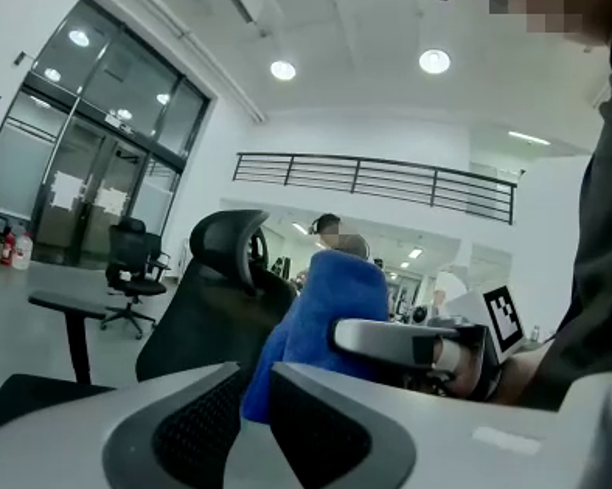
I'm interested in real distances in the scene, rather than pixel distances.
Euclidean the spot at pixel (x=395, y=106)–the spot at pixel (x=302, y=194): 2.94 m
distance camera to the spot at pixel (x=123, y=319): 2.01 m
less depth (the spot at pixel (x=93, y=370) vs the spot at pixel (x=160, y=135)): the spot at pixel (x=93, y=370)
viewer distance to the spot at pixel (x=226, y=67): 4.36 m
